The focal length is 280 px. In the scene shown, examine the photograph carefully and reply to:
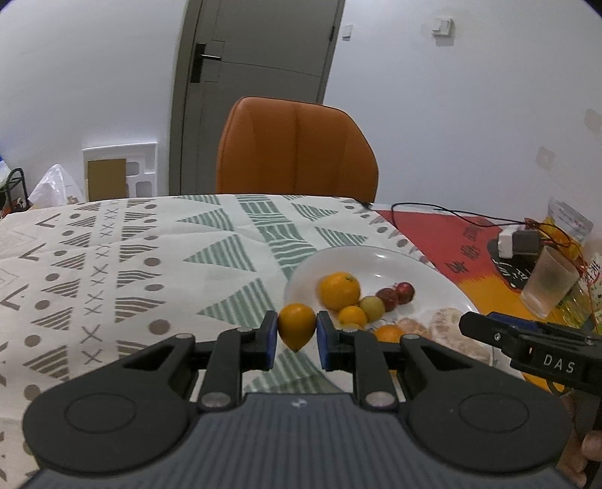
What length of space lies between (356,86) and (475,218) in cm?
98.9

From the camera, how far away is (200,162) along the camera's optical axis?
1.502 metres

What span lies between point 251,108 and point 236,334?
650mm

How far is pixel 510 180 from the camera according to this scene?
63.9cm

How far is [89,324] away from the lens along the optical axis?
0.602 ft

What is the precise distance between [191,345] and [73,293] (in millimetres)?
220

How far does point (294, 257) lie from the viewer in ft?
1.092

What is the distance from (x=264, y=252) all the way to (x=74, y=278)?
8.82 inches

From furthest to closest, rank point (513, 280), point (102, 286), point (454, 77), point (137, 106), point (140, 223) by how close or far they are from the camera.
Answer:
point (137, 106) → point (454, 77) → point (513, 280) → point (140, 223) → point (102, 286)

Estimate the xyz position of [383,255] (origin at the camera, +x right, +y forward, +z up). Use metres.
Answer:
(0.097, 0.311, -0.005)

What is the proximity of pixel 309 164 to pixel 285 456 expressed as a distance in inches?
30.28

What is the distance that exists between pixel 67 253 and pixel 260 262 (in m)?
0.242

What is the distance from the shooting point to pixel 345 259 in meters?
0.294

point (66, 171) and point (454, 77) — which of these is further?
point (66, 171)

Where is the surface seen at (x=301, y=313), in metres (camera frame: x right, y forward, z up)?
(0.001, 0.132, -0.030)

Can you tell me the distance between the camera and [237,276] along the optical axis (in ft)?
0.931

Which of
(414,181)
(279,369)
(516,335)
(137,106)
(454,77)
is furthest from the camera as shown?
(137,106)

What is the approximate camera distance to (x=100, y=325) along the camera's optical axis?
0.186m

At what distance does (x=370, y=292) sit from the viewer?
291 millimetres

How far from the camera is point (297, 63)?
136.6 cm

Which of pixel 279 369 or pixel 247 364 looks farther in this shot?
pixel 279 369

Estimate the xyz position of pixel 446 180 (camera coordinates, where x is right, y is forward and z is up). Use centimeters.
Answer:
(52.2, 87.7, 25.2)

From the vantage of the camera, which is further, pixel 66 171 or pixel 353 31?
pixel 353 31
